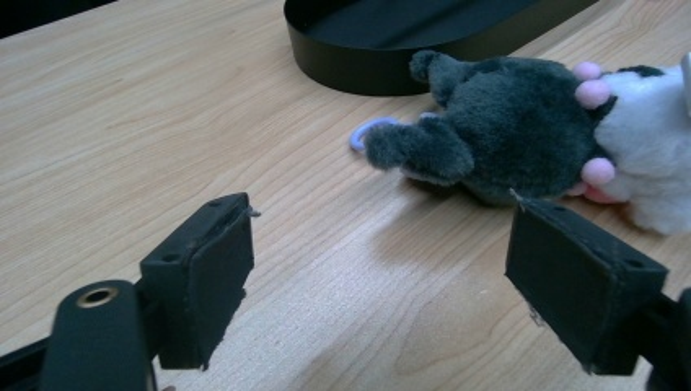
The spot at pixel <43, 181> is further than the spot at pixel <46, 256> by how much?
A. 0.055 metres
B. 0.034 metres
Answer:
B.
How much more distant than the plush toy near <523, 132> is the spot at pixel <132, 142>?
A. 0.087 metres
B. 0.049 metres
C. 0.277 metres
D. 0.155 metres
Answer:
A.
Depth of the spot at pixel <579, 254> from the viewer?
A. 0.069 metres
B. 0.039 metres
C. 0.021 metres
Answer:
A.
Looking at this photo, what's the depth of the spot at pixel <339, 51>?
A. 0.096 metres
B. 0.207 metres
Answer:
B.
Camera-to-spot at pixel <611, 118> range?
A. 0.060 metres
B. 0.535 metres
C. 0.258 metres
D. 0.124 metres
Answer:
D.
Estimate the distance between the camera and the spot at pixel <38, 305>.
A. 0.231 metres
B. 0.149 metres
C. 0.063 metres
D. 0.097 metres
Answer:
B.
